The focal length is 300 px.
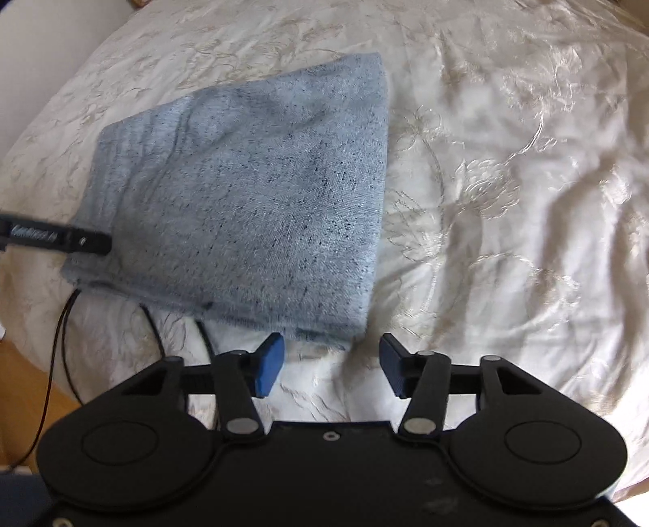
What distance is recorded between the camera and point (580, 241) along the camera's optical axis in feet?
0.561

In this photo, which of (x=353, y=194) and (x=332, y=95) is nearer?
(x=353, y=194)

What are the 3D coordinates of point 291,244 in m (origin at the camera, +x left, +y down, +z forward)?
(0.024, -0.016, 0.169)

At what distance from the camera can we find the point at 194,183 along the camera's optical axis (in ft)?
0.680

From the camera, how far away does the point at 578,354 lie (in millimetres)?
149

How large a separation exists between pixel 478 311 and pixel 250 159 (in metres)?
0.188

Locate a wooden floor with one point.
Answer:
[16,365]

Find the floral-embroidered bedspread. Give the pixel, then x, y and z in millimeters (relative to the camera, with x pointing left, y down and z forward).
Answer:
[506,202], at (-128, -52, 194)

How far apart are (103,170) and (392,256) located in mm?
304

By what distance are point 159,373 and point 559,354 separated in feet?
0.707

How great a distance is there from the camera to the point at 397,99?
9.79 inches

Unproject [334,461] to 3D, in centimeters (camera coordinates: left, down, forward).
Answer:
(0.0, 3.6, 4.9)

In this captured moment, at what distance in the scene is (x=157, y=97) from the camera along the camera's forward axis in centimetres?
31.6

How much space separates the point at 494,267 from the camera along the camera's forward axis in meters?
0.180

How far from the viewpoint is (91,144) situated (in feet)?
1.006

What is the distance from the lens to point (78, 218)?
23.1 cm

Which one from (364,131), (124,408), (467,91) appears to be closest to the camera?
(124,408)

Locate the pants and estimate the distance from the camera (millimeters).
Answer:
(252, 202), 191 millimeters

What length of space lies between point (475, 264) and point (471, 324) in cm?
4.0

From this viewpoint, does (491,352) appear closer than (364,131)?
Yes
